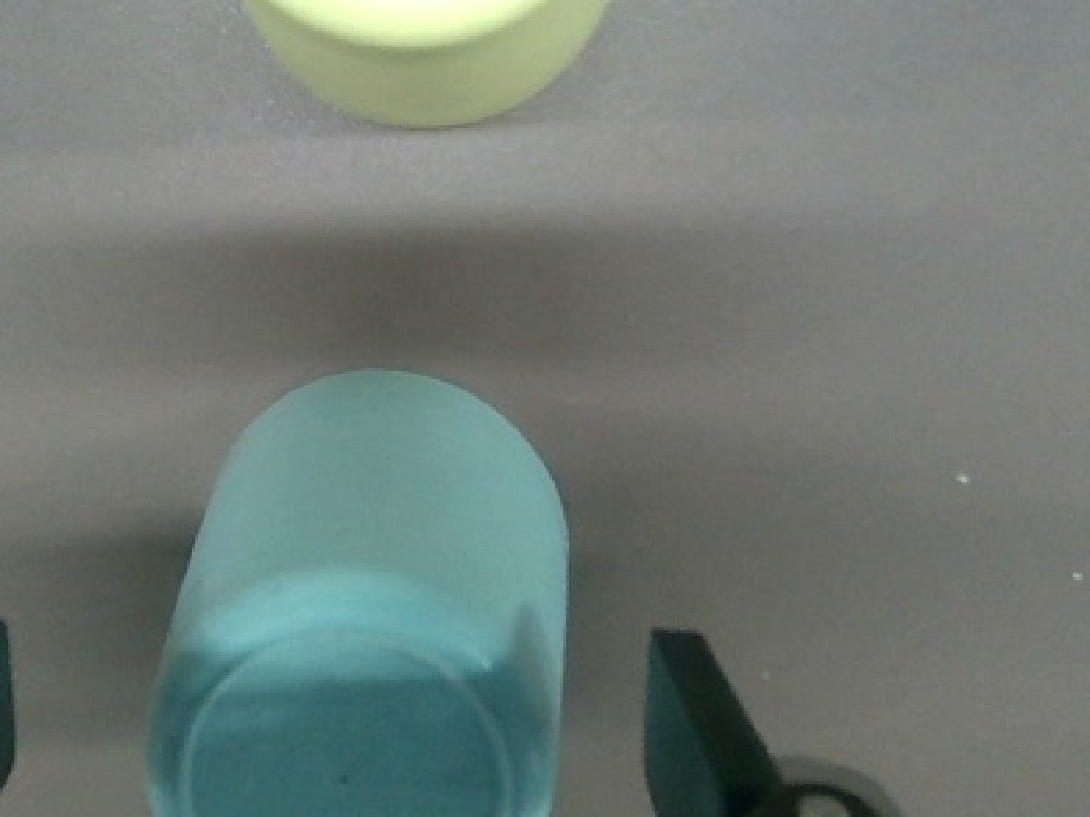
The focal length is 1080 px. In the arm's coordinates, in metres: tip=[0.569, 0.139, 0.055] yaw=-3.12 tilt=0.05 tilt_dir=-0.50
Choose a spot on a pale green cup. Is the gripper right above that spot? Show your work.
Pale green cup: pixel (363, 676)
Spot straight below the gripper: (340, 656)
Offset right in the image ≈ 0.005 m
Offset up in the image ≈ 0.008 m
Image right, in the arm's axes = (cos(yaw), sin(yaw)) = (cos(-3.12), sin(-3.12)) = (-1.000, -0.022)
Image up, in the arm's axes = (-sin(yaw), cos(yaw)) = (0.022, -1.000)
Move = offset right × image right + offset up × image up = 0.005 × (-1.000, -0.022) + 0.008 × (0.022, -1.000) = (-0.005, -0.008) m
Target = tip + move = (0.569, 0.139) + (-0.005, -0.008) = (0.564, 0.131) m
Distance to move = √((-0.005)² + (-0.008)²) = 0.009 m
Lined up (within 0.02 m)? 0.009 < 0.02, so yes
